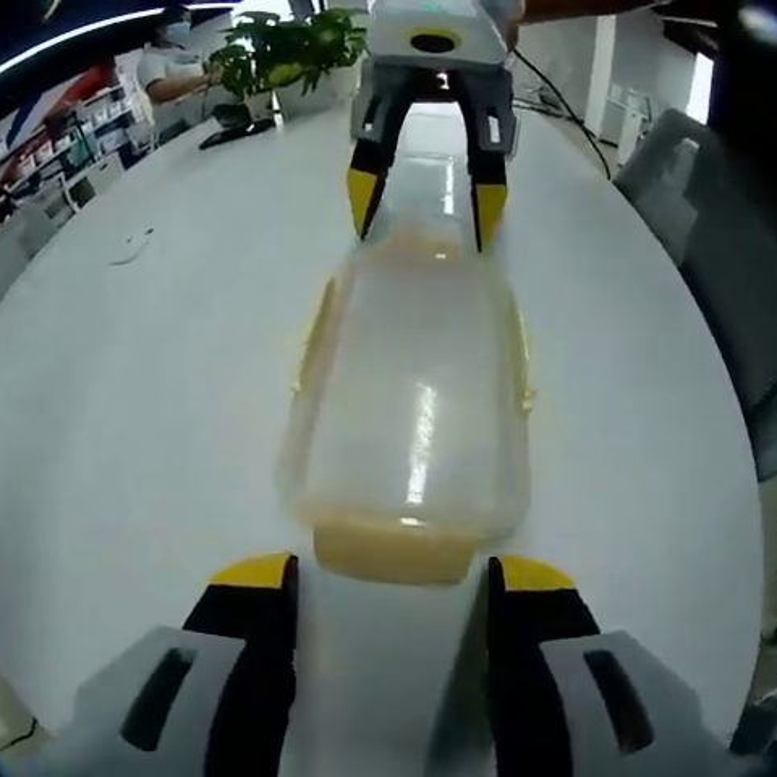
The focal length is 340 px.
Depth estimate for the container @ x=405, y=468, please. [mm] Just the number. 149
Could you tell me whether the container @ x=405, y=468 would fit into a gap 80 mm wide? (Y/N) N
